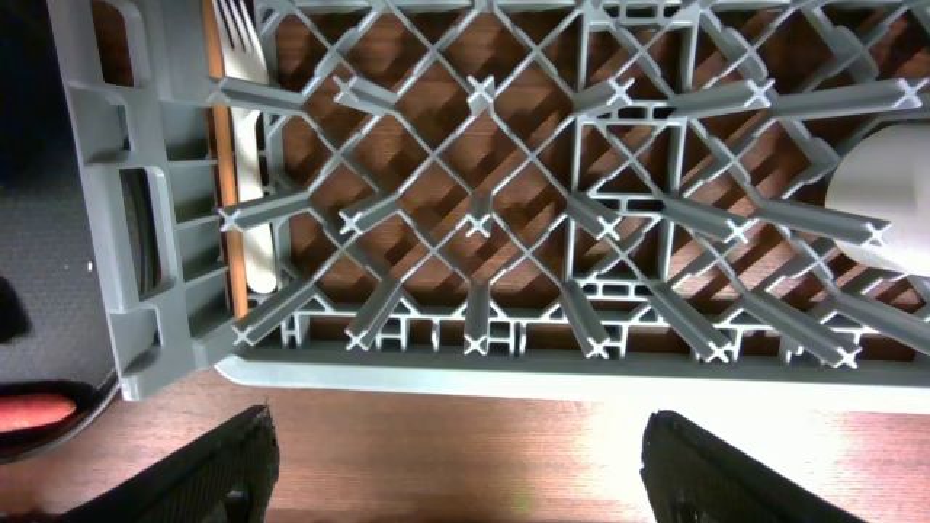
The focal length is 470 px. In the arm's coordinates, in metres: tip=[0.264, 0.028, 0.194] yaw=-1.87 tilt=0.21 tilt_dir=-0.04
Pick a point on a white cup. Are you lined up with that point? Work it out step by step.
White cup: at (879, 183)
Where the gripper would land: (481, 245)
Gap right in the picture ≈ 0.187 m
Gap up in the picture ≈ 0.043 m
Picture right, in the arm's axes = (cos(yaw), sin(yaw)) = (cos(-1.87), sin(-1.87)) = (-0.295, -0.956)
Picture up, in the arm's axes = (-sin(yaw), cos(yaw)) = (0.956, -0.295)
Move = gap right × picture right + gap up × picture up = 0.187 × (-0.295, -0.956) + 0.043 × (0.956, -0.295) = (-0.014, -0.191) m
Goal = tip + move = (0.264, 0.028) + (-0.014, -0.191) = (0.250, -0.163) m
Distance to move = √((-0.014)² + (-0.191)²) = 0.192 m
Lined up (within 0.02 m)? 0.192 ≥ 0.02, so no
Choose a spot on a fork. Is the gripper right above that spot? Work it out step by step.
Fork: at (243, 57)
Where the gripper would land: (481, 245)
Gap right in the picture ≈ -0.128 m
Gap up in the picture ≈ 0.105 m
Picture right, in the arm's axes = (cos(yaw), sin(yaw)) = (cos(-1.87), sin(-1.87)) = (-0.295, -0.956)
Picture up, in the arm's axes = (-sin(yaw), cos(yaw)) = (0.956, -0.295)
Move = gap right × picture right + gap up × picture up = -0.128 × (-0.295, -0.956) + 0.105 × (0.956, -0.295) = (0.138, 0.091) m
Goal = tip + move = (0.264, 0.028) + (0.138, 0.091) = (0.402, 0.119) m
Distance to move = √(0.138² + 0.091²) = 0.165 m
Lined up (within 0.02 m)? 0.165 ≥ 0.02, so no
